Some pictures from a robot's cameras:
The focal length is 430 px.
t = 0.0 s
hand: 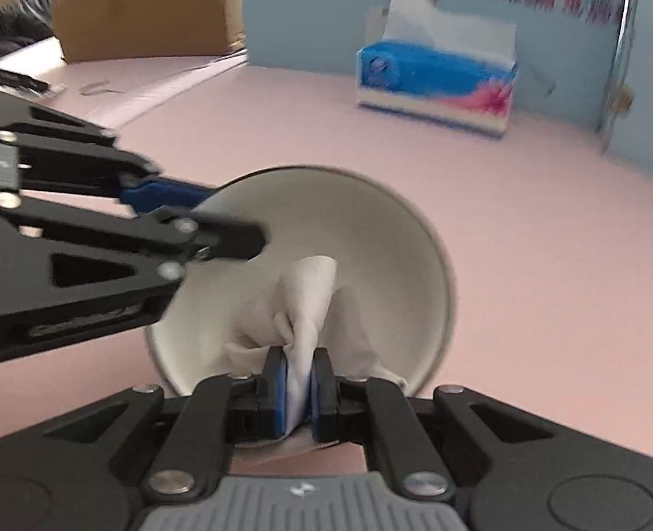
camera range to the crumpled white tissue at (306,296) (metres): 0.138
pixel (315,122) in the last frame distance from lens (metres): 0.405
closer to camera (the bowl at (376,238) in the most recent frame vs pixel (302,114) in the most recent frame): bowl at (376,238) in the most recent frame
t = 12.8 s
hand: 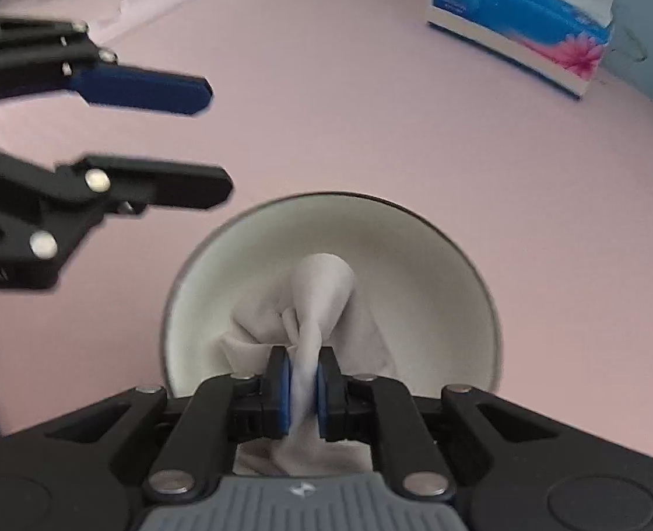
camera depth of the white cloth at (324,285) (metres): 0.145
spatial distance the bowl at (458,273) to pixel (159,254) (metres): 0.145
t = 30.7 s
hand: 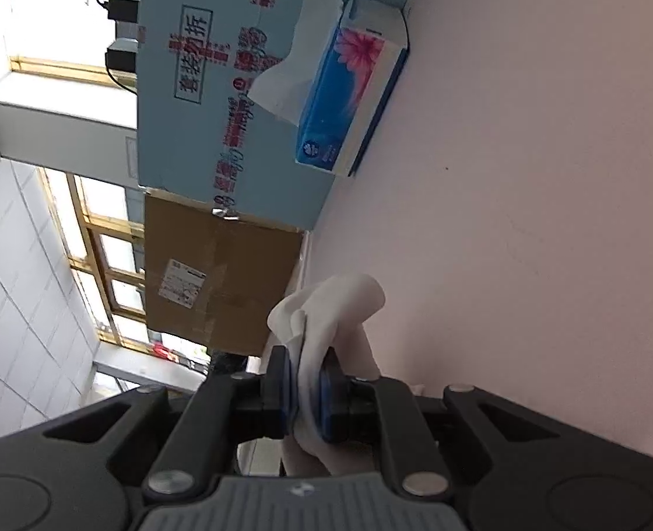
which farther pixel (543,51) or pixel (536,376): pixel (543,51)
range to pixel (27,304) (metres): 3.225
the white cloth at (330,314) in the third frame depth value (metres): 0.123
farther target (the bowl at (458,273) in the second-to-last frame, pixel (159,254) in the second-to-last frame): pixel (159,254) in the second-to-last frame
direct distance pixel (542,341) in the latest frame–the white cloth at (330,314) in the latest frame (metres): 0.061
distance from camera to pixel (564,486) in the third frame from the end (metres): 0.052
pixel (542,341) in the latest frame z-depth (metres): 0.107
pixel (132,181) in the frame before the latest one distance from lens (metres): 0.126
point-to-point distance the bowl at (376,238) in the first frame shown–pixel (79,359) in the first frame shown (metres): 0.161
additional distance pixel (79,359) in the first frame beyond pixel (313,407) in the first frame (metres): 0.089
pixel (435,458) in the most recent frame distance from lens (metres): 0.062
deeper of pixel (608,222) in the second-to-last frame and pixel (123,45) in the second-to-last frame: pixel (123,45) in the second-to-last frame
